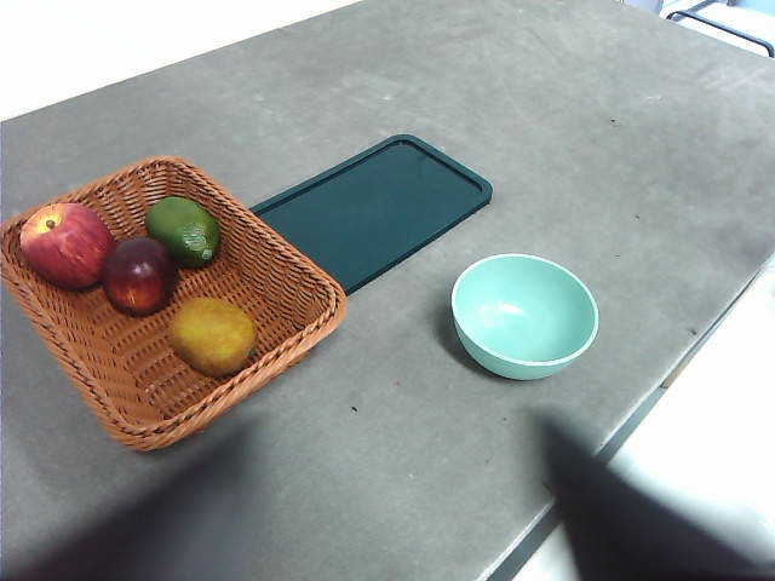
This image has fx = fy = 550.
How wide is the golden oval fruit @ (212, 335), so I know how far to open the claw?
0.07m
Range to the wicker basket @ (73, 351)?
0.41m
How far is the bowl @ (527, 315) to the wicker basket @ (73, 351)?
0.37m
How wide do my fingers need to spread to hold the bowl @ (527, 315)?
0.12m
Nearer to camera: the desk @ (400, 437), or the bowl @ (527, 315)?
the desk
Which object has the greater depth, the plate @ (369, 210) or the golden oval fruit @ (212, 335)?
the plate
